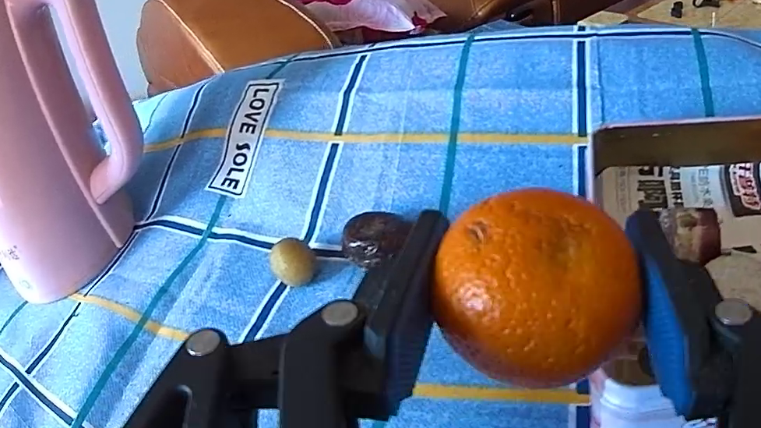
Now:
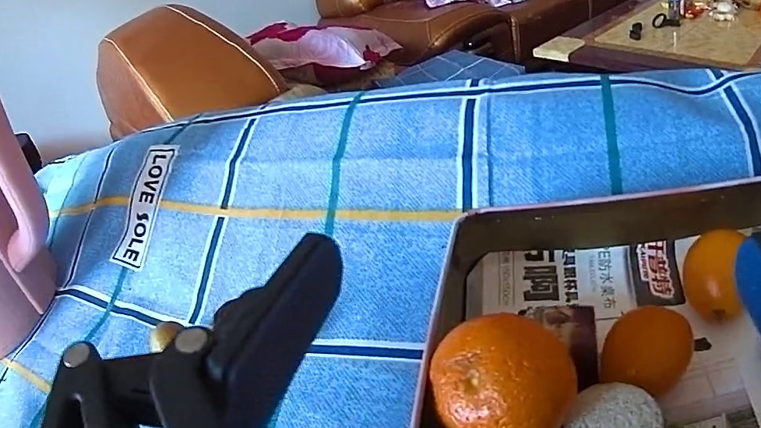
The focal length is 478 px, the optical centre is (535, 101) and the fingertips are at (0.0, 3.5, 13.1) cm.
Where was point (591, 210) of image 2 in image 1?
[700, 129]
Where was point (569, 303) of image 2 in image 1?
[688, 209]
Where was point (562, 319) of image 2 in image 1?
[693, 222]
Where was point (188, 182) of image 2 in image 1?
[296, 112]
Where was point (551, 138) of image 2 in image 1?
[654, 75]
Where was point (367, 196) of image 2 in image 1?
[488, 122]
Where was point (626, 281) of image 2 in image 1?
[722, 195]
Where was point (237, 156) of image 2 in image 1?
[350, 87]
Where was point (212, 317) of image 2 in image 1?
[333, 237]
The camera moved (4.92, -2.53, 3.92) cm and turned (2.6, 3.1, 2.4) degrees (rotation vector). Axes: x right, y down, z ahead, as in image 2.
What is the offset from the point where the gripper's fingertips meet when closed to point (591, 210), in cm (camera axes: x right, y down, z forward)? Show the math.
In image 1: (700, 129)
Lens distortion: too large to triangulate
Estimated depth: about 20.4 cm
Right of the camera = (x - centre x) * depth / focal length = (591 - 535) * 20.4 / 478 = 2.4 cm
Down from the camera = (y - centre y) * depth / focal length = (210 - 101) * 20.4 / 478 = 4.7 cm
Offset = (right, down, depth) - fingertips = (2.4, 4.7, 20.4) - (0.0, 3.5, 13.1) = (2.4, 1.2, 7.3) cm
Would the fingertips close on that exact spot? no
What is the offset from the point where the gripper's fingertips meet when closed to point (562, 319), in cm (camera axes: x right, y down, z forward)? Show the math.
In image 1: (693, 222)
Lens distortion: too large to triangulate
Estimated depth: about 16.0 cm
Right of the camera: about 1.0 cm
Down from the camera: about 7.9 cm
Offset = (right, down, depth) - fingertips = (1.0, 7.9, 16.0) - (0.0, 3.5, 13.1) = (1.0, 4.4, 2.9) cm
Would the fingertips close on that exact spot? no
